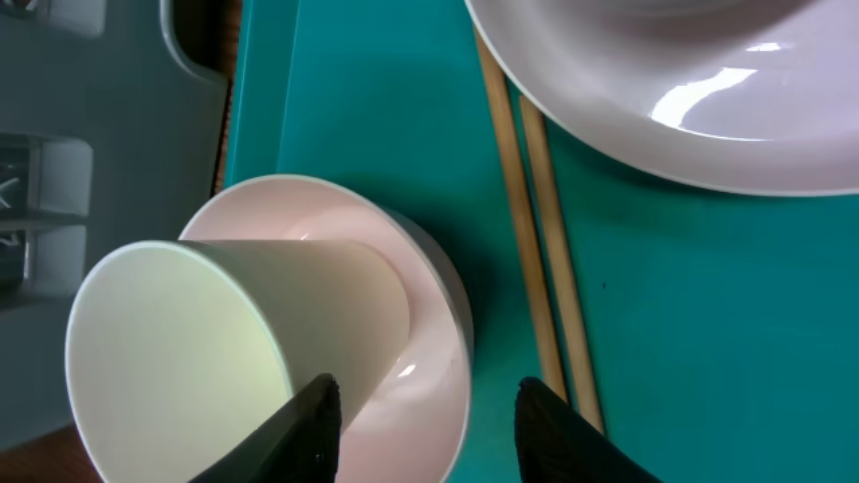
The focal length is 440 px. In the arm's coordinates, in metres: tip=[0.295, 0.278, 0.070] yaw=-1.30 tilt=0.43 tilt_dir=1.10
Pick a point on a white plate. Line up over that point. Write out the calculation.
White plate: at (702, 86)
Going straight down, the gripper lands at: (490, 305)
Gap right in the picture ≈ 0.063 m
Gap up in the picture ≈ 0.076 m
Picture right, in the arm's axes = (cos(yaw), sin(yaw)) = (cos(-1.30), sin(-1.30)) = (0.267, -0.964)
Picture up, in the arm's axes = (-sin(yaw), cos(yaw)) = (0.964, 0.267)
Move = gap right × picture right + gap up × picture up = 0.063 × (0.267, -0.964) + 0.076 × (0.964, 0.267) = (0.090, -0.040) m
Target = tip + move = (0.295, 0.278) + (0.090, -0.040) = (0.385, 0.238) m
Distance to move = √(0.090² + (-0.040)²) = 0.098 m
Lined up before the move (within 0.02 m)? 0.098 ≥ 0.02, so no
